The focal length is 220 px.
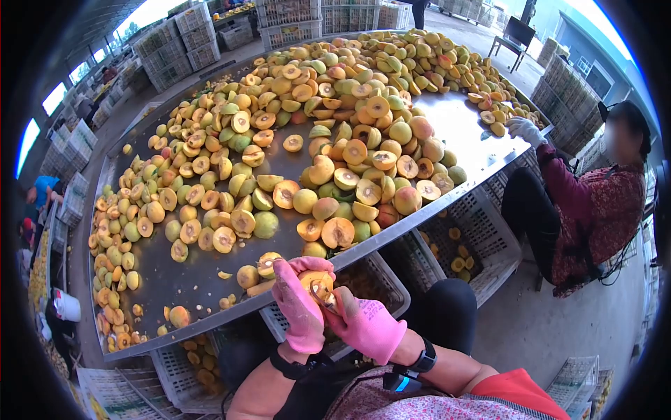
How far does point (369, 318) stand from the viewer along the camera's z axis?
0.276m

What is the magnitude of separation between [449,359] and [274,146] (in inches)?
26.40

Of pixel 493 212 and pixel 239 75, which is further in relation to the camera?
pixel 239 75

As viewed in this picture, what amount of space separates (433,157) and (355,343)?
0.464 metres

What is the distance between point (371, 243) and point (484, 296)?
17.07 inches

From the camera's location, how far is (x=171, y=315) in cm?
36.1

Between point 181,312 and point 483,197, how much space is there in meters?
0.994

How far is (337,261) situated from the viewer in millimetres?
397

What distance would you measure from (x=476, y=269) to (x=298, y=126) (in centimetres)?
91.2

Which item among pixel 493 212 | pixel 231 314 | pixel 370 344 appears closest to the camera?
pixel 370 344

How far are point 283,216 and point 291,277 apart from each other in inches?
10.69

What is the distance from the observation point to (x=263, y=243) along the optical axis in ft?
1.510

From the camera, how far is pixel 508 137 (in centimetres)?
60.6

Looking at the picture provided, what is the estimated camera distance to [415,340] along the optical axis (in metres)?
0.277

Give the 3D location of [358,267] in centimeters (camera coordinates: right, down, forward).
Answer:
(5.8, 19.1, 78.6)

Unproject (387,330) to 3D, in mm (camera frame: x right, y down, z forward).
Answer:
(62, 161, 270)

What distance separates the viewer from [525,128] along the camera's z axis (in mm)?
471

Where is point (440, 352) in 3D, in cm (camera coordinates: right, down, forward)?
(16.2, 22.7, 28.0)

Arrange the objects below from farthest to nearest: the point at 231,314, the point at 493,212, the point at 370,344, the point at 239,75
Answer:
the point at 239,75 → the point at 493,212 → the point at 231,314 → the point at 370,344

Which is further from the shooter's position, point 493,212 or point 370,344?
point 493,212

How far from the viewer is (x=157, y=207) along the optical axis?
0.452m

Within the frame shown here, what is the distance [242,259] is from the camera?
0.448 meters
